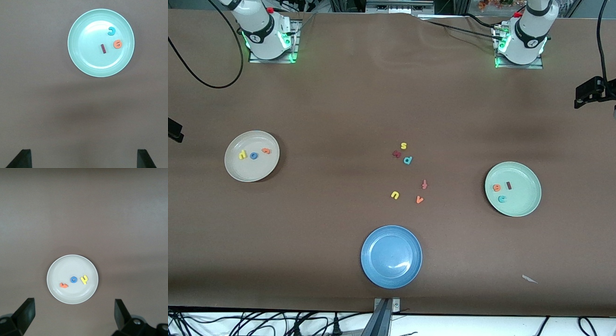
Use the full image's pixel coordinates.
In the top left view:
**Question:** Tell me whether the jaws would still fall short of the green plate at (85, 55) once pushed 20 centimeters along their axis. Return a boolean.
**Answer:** true

